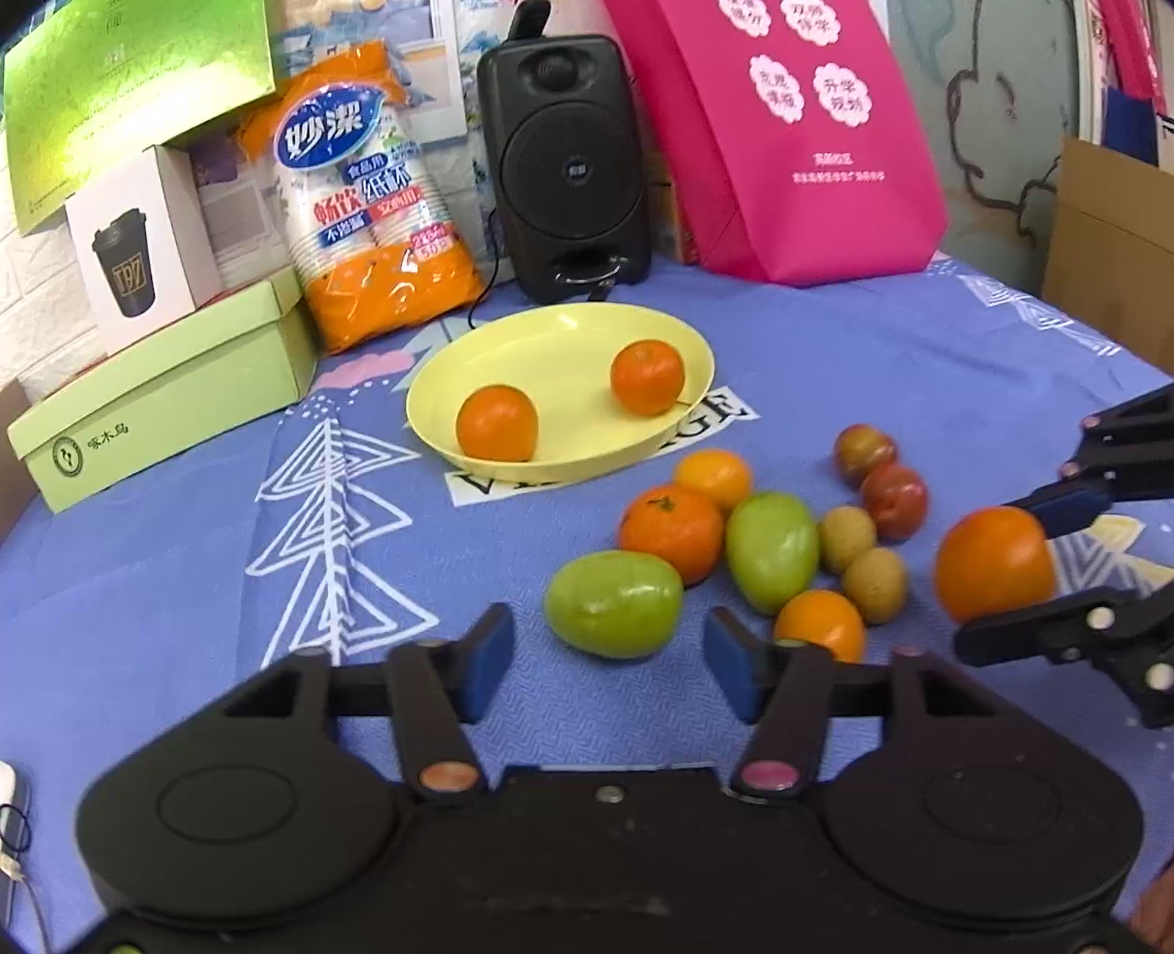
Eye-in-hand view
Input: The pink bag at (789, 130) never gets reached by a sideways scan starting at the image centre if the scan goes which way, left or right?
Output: Left.
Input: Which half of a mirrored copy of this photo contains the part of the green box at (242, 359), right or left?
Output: Right.
